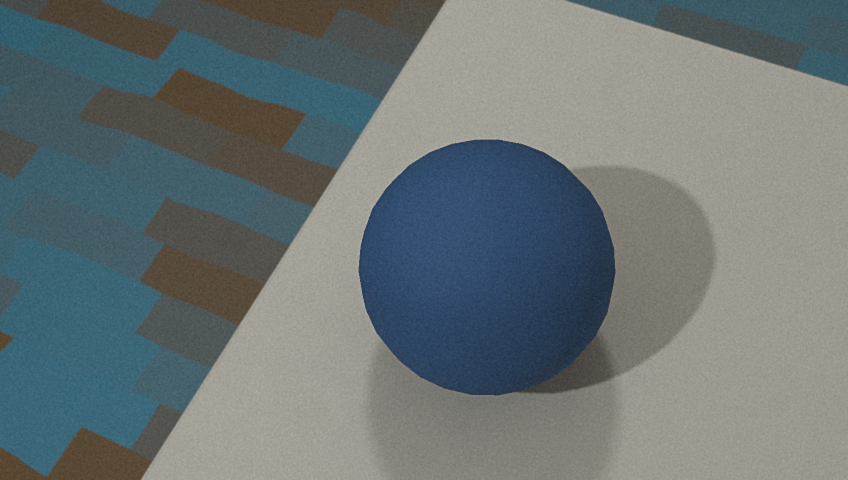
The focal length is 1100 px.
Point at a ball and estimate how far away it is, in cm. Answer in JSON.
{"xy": [487, 267], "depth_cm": 25.4}
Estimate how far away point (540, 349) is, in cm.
26.3
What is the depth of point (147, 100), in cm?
142.8
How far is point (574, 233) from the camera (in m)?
0.262
